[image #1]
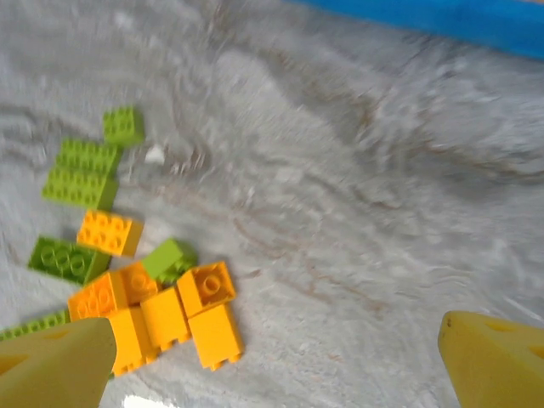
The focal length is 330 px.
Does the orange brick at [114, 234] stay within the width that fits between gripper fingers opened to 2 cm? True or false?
false
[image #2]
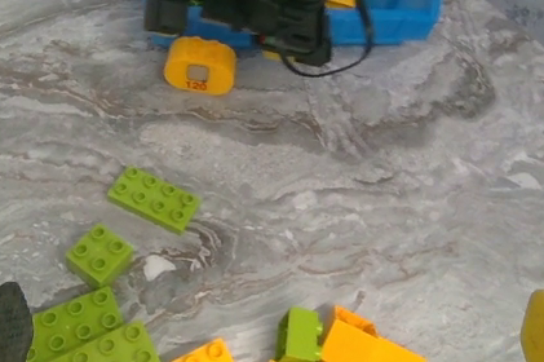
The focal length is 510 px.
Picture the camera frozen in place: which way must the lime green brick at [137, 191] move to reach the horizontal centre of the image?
right
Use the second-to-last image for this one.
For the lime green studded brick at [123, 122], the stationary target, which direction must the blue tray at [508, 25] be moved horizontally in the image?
left
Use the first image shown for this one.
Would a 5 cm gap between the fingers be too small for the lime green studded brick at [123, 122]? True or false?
false
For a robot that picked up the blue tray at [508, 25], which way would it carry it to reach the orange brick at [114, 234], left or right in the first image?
left
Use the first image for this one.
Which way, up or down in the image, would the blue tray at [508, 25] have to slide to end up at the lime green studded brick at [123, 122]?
down
